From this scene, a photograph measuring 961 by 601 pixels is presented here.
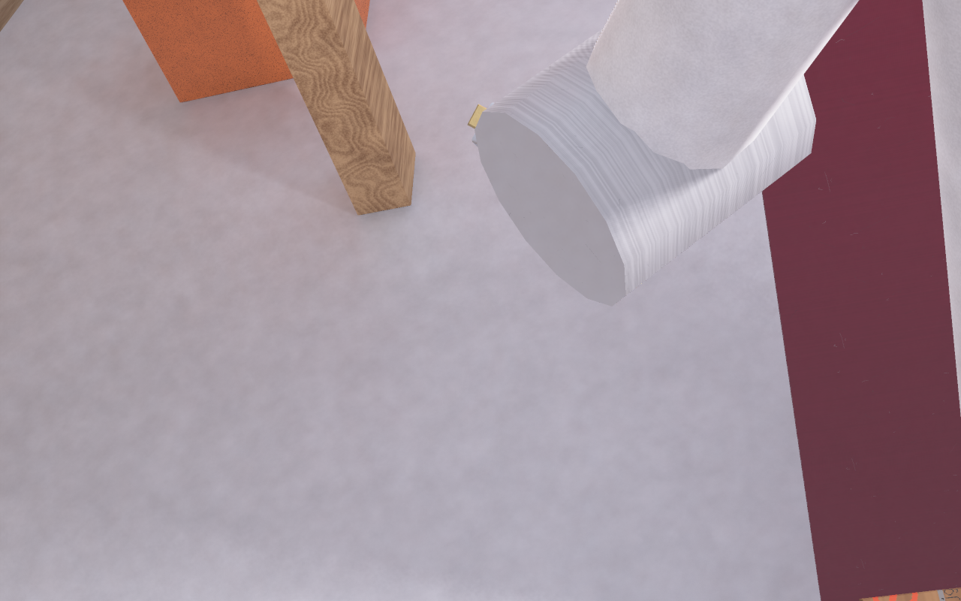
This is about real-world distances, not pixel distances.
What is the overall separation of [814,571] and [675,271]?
56.5cm

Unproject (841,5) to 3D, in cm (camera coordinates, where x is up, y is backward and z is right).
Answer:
(7.6, -32.0, 9.4)

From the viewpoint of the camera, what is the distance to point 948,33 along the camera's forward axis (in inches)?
12.03

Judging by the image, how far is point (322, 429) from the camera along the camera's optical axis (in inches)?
75.21

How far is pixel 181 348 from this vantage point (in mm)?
2122

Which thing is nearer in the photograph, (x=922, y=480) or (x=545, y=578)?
(x=922, y=480)

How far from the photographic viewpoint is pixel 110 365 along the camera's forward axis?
2.142 m

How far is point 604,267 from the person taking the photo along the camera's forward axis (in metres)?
0.387

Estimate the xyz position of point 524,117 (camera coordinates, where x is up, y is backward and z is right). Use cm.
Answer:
(5.5, -37.3, 1.3)

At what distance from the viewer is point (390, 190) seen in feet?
7.163

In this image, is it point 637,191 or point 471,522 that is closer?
point 637,191

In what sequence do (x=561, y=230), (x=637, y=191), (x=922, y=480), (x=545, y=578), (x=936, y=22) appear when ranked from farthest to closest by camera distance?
1. (x=545, y=578)
2. (x=922, y=480)
3. (x=561, y=230)
4. (x=637, y=191)
5. (x=936, y=22)

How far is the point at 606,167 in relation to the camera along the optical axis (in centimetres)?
36.4

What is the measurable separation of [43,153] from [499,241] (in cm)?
115.2

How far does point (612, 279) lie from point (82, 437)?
5.934 ft

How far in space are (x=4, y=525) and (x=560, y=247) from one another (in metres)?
1.771

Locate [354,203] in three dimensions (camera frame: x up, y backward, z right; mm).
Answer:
(173, -2209, -225)

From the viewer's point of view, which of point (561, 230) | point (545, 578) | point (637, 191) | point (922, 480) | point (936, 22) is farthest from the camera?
point (545, 578)

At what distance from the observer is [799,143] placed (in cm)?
39.6

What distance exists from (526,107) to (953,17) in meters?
0.126

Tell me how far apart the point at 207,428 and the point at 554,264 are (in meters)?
1.635

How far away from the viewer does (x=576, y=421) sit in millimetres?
1788
